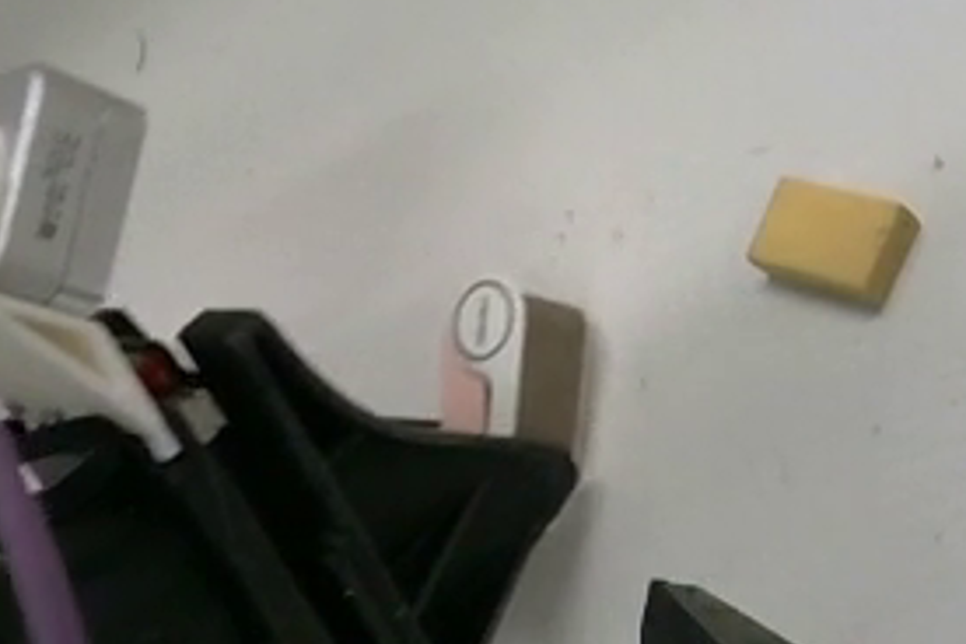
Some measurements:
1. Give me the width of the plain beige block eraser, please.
1.3 in.
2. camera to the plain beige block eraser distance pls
12.6 in.
